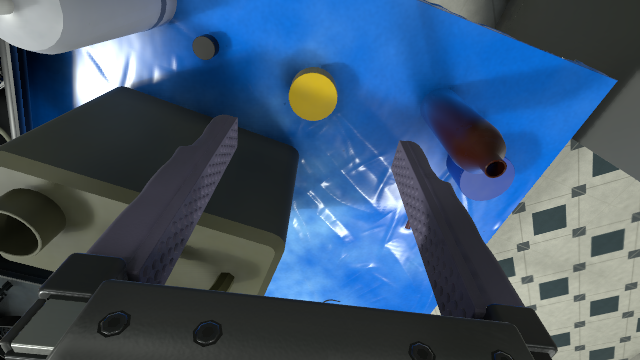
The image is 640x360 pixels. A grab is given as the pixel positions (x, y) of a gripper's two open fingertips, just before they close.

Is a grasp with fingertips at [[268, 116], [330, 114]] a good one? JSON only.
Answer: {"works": false, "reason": "blocked"}

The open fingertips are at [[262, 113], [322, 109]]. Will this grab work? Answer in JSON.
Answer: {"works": false, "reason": "finger_hits_object"}

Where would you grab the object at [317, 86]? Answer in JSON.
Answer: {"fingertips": [[281, 87], [344, 96]]}

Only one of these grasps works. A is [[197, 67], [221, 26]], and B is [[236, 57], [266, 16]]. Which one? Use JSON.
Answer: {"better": "A", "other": "misses"}

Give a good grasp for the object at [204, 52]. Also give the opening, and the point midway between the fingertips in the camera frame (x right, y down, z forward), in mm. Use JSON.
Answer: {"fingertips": [[195, 64], [221, 26]], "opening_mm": 55, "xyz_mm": [-127, -151, 368]}

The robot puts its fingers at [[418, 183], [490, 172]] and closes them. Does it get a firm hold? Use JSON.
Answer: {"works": false, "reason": "slips"}

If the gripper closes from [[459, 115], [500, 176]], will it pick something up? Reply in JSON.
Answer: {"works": true}

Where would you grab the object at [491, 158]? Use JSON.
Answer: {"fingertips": [[441, 155], [517, 146]]}

